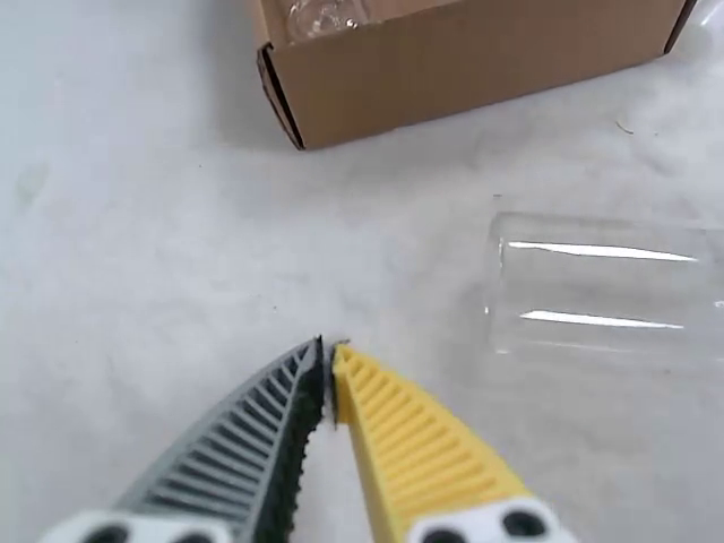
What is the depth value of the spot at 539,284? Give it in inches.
About 6.9 in.

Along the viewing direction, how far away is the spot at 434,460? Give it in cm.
Depth: 9.4 cm.

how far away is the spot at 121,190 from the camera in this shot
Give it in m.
It's 0.230 m away.

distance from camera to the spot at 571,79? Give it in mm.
205 mm from the camera.

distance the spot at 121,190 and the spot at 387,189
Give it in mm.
Roughly 121 mm.

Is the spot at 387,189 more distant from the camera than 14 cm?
Yes.

